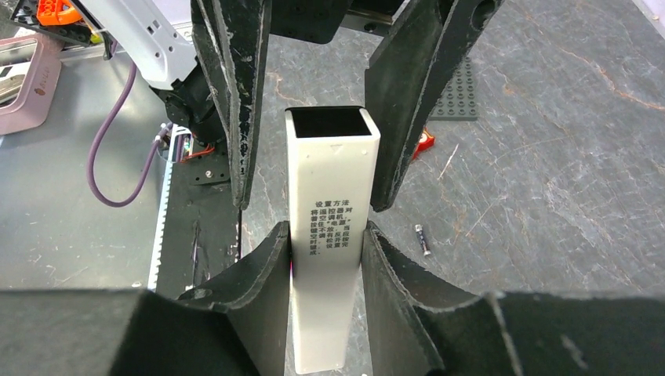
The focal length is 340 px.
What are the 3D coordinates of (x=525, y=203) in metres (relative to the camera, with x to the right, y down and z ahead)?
(0.263, 0.020, 0.456)

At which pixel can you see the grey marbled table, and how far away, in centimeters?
(549, 157), 48.1 centimeters

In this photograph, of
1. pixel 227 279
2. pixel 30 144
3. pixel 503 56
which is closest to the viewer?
pixel 227 279

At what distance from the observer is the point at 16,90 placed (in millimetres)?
620

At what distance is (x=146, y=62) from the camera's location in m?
0.40

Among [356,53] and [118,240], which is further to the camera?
[356,53]

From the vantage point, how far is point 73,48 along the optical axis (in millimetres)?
731

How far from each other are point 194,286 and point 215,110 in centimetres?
25.4

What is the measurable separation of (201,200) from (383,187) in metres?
0.44

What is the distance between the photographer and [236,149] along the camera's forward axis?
0.370ft

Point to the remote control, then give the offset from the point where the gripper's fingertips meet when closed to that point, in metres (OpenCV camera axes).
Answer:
(329, 157), offset (0.001, -0.027, -0.044)

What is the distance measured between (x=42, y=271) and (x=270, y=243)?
572 mm

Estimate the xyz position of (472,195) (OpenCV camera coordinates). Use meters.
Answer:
(0.197, 0.010, 0.471)

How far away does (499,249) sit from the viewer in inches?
17.04

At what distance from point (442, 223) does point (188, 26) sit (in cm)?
65.8

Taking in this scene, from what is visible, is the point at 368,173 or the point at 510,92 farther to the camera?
the point at 510,92

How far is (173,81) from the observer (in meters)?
0.42

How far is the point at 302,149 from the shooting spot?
0.334 ft

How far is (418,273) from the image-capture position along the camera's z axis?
8.7 centimetres
